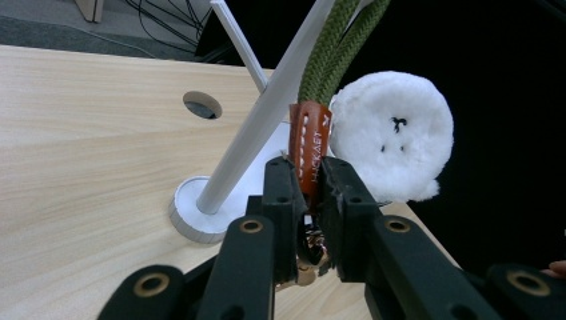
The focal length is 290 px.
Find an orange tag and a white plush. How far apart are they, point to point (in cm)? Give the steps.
Orange tag: at (311, 115), depth ≈ 10.0 cm
White plush: at (398, 159), depth ≈ 29.1 cm
Difference across the image ≈ 10.7 cm
Depth difference = 29.1 − 10.0 = 19.1 cm
Total distance = √(difference across the image² + depth difference²) = √(10.7² + 19.1²) = 21.9 cm
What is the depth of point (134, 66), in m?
0.329
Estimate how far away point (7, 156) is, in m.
0.199
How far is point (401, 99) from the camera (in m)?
0.266
